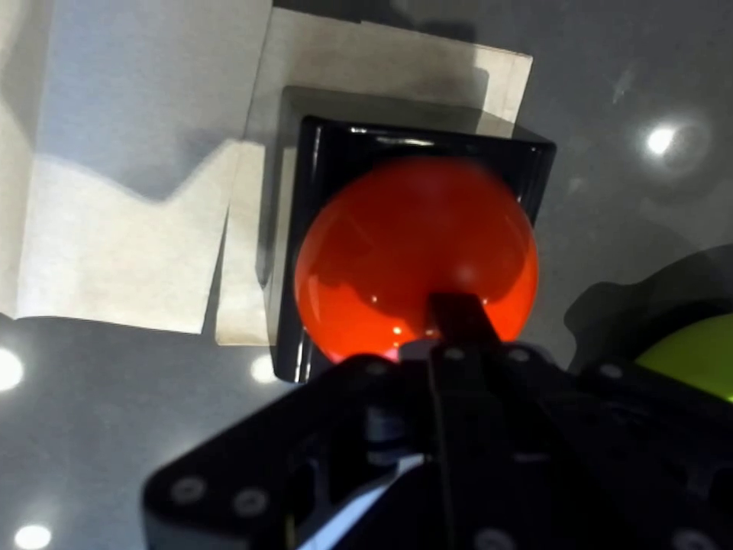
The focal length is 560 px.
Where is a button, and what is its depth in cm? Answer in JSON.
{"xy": [402, 244], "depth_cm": 16.9}
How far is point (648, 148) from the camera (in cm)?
29.7
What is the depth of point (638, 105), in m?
0.284
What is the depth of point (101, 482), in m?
0.320
